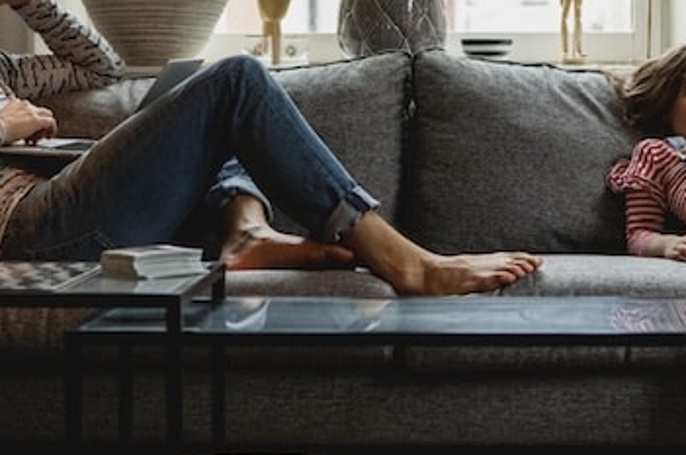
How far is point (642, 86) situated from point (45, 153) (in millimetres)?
1158

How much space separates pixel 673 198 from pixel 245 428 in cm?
94

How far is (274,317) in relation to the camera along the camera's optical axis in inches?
76.7

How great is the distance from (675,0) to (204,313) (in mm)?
2308

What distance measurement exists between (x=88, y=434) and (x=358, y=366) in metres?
0.46

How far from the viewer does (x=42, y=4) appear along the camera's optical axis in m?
3.26

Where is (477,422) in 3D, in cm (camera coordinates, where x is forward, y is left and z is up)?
(251, -22, -31)

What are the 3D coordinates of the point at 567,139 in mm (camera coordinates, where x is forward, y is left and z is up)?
(3067, -441, 173)

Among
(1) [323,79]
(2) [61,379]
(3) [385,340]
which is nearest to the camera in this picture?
(3) [385,340]

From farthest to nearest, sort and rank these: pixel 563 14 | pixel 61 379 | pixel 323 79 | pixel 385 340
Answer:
1. pixel 563 14
2. pixel 323 79
3. pixel 61 379
4. pixel 385 340

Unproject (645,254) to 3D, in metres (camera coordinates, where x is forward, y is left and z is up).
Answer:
(2.85, -0.55, -0.05)

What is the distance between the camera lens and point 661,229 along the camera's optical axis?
2941 mm

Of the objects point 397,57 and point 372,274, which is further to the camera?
point 397,57

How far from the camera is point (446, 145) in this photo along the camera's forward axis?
3079 mm

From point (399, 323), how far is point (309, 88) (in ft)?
4.35

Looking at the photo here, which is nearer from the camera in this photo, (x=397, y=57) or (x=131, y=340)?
(x=131, y=340)

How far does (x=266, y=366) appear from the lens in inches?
98.9

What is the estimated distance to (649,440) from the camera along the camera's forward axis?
2.51 meters

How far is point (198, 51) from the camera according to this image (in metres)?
3.73

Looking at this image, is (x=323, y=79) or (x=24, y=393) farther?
(x=323, y=79)

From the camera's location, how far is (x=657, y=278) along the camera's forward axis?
2.59m

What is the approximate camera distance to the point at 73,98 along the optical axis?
127 inches

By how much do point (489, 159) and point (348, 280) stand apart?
0.59m
